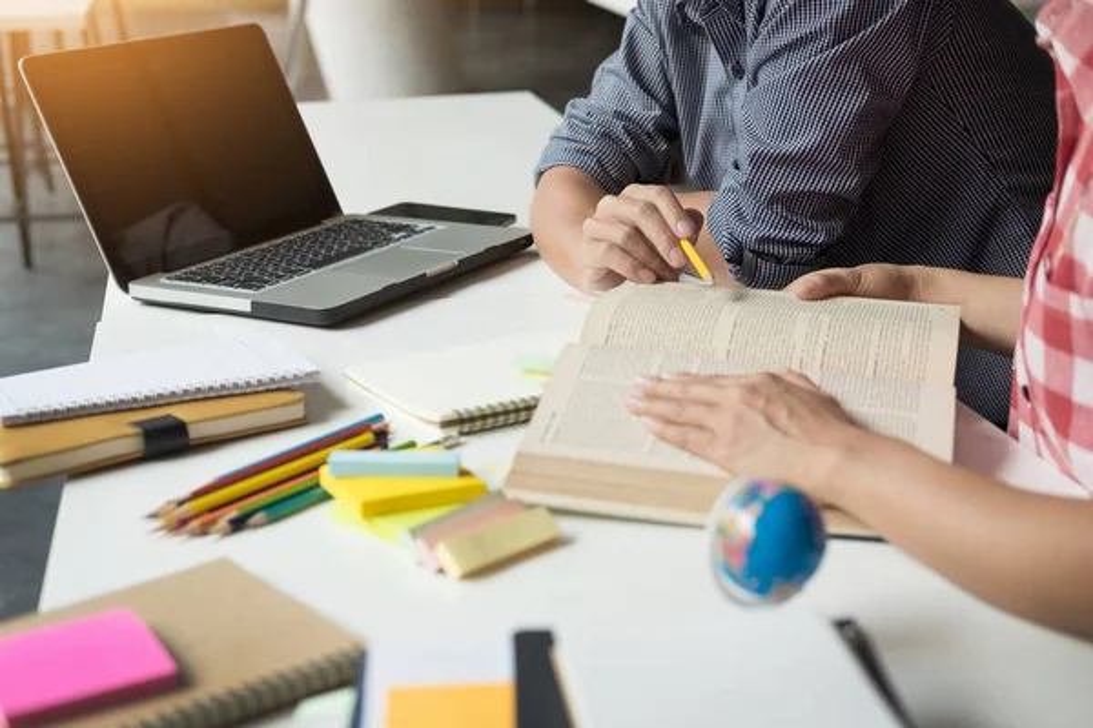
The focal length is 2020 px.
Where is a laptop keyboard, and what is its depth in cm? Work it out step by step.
Location: (297, 255)
Opposite edges: (163, 279), (432, 226)
Size in the image = sqrt((432 - 163)^2 + (279 - 226)^2) = 274 px
Physical size ≈ 19.4 cm
Distance from the camera = focal length * physical size / size in the image = 2020 * 19.4 / 274 = 143.0 cm
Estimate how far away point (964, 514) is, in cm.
96.1
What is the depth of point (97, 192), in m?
1.358
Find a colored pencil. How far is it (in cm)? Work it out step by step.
Location: (274, 461)
Opposite edges: (148, 515), (381, 417)
Size in the image = sqrt((381 - 148)^2 + (515 - 417)^2) = 253 px
Physical size ≈ 13.5 cm
Distance from the camera = focal length * physical size / size in the image = 2020 * 13.5 / 253 = 107.8 cm
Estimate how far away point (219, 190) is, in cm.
144.9
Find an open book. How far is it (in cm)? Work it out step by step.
Location: (724, 339)
Opposite edges: (527, 434), (957, 335)
Size in the image = sqrt((957 - 527)^2 + (434 - 335)^2) = 441 px
Physical size ≈ 24.1 cm
Distance from the camera = focal length * physical size / size in the image = 2020 * 24.1 / 441 = 110.4 cm
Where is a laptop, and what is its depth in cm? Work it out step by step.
Location: (228, 186)
Opposite edges: (20, 70), (421, 288)
Size in the image = sqrt((421 - 20)^2 + (288 - 70)^2) = 456 px
Physical size ≈ 32.1 cm
Distance from the camera = focal length * physical size / size in the image = 2020 * 32.1 / 456 = 142.2 cm
